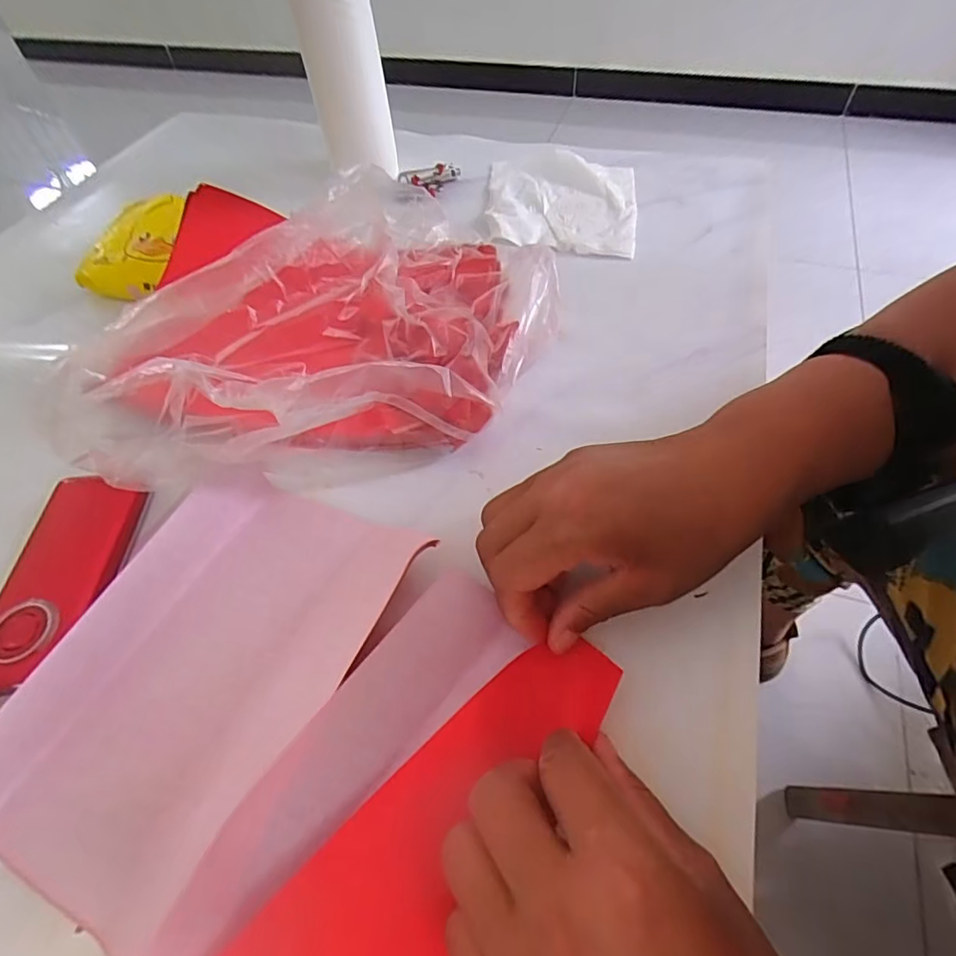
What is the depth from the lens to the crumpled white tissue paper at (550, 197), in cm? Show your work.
Edges: (487, 188), (637, 213)
Actual size across the line of sight ≈ 13.3 cm
Apparent size = √((637 − 487)² + (213 − 188)²) = 152 px
Focal length ≈ 540 px
Depth = focal length × actual size ÷ apparent size = 540 × 13.3 ÷ 152 = 47.2 cm
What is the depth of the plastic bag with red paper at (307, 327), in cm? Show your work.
Edges: (123, 486), (520, 247)
Actual size across the line of sight ≈ 29.7 cm
Apparent size = √((520 − 123)² + (486 − 247)²) = 463 px
Depth = focal length × actual size ÷ apparent size = 540 × 29.7 ÷ 463 = 34.6 cm
